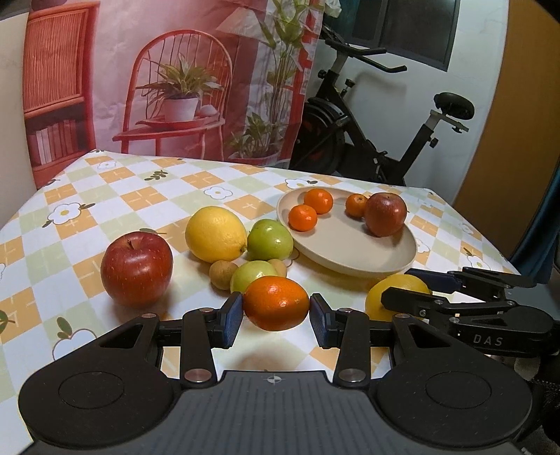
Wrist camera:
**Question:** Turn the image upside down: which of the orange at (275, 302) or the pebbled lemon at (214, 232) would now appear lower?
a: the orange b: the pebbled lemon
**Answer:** b

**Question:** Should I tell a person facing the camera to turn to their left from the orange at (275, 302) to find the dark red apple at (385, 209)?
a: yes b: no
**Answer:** a

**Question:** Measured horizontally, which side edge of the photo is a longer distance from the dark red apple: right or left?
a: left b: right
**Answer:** a

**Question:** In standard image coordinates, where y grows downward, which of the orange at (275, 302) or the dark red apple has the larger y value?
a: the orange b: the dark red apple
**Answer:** a

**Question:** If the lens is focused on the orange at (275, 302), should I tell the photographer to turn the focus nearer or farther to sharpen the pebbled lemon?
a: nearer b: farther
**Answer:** b

